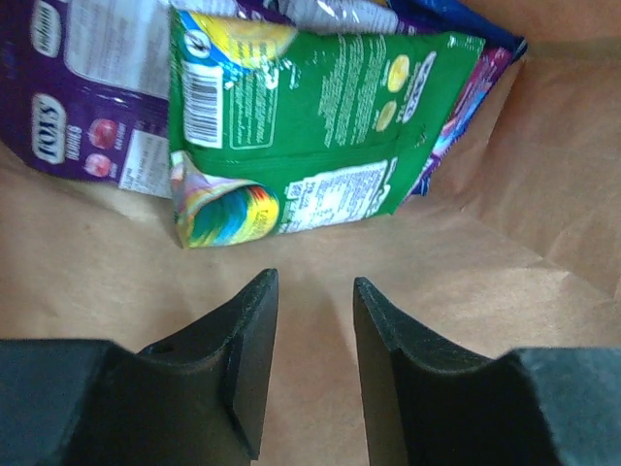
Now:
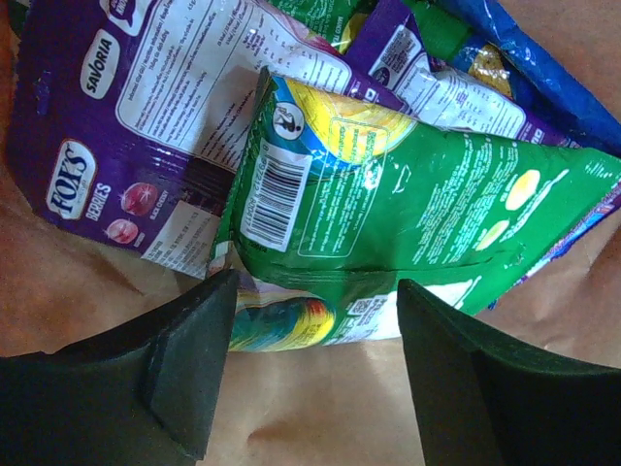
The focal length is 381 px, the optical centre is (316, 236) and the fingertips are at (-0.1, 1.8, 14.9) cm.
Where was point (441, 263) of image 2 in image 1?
[349, 144]
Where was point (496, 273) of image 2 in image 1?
[408, 153]
